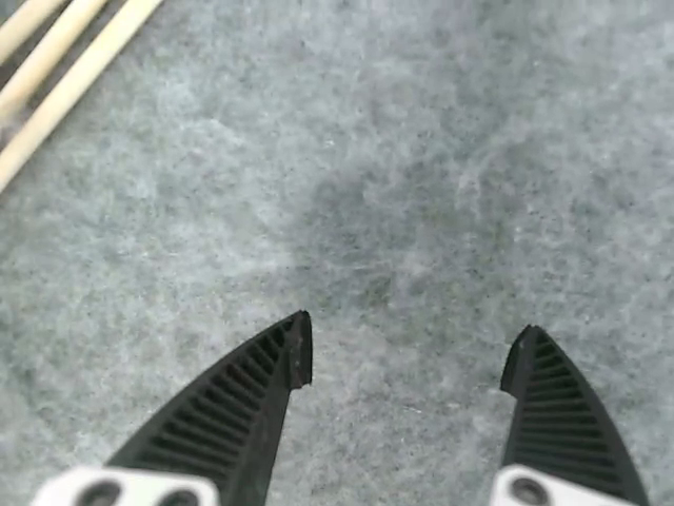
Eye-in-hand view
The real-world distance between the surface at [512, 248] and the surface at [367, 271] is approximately 41 millimeters.
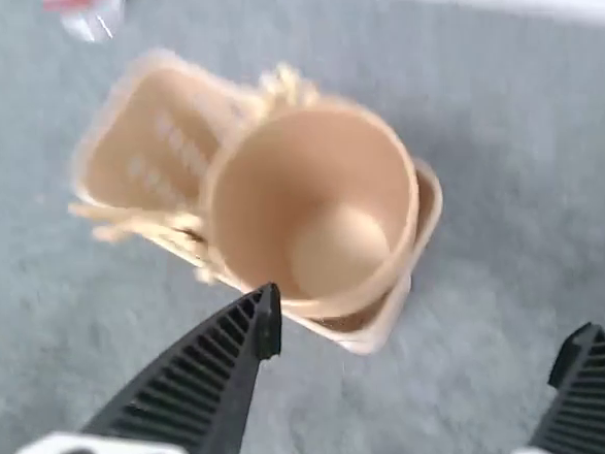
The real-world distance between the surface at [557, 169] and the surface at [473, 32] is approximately 130 millimeters.
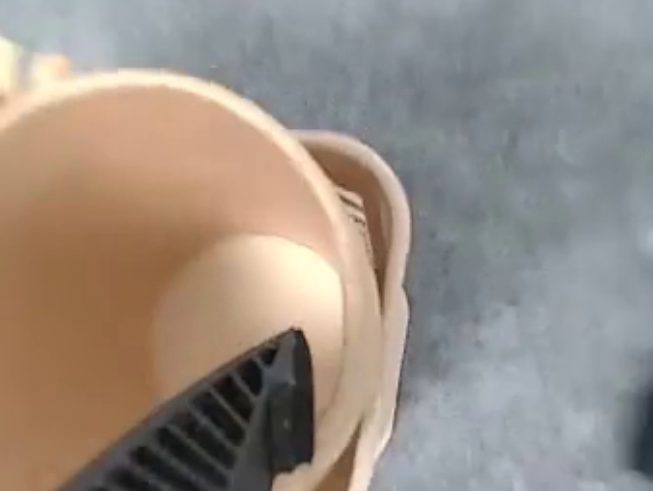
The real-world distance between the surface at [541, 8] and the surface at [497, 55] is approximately 25 millimeters.
